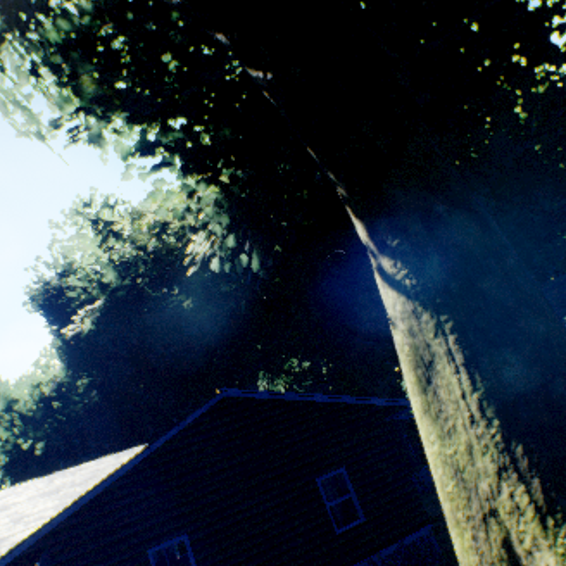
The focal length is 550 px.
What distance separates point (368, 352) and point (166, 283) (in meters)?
13.3

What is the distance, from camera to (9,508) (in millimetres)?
15198

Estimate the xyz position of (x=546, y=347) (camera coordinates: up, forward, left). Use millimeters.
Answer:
(-898, 7539, -3587)

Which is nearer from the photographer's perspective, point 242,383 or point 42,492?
point 42,492

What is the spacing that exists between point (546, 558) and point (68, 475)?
1497 cm

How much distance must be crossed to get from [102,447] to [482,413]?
27.0 meters

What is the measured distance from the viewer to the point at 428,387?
844 centimetres

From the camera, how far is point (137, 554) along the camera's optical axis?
1324 cm

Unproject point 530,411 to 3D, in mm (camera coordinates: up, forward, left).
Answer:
(-1640, 6969, -3126)

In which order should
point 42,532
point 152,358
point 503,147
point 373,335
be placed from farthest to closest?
point 373,335, point 152,358, point 503,147, point 42,532

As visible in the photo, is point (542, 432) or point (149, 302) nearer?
point (542, 432)

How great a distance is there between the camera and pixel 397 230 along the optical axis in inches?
333

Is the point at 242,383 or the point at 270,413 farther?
the point at 242,383

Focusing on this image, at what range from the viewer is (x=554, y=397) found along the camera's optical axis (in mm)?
7157

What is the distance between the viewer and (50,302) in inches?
1327

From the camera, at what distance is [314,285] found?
24804 mm

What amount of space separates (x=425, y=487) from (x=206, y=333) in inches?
640

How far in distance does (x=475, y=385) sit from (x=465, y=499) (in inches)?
67.2

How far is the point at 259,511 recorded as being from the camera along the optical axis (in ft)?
48.6

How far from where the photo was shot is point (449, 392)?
7951 mm

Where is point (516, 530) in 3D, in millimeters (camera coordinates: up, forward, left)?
(-3101, 6845, -2911)

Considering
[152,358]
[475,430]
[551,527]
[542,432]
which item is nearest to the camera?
[551,527]

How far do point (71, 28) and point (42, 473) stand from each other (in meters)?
25.3
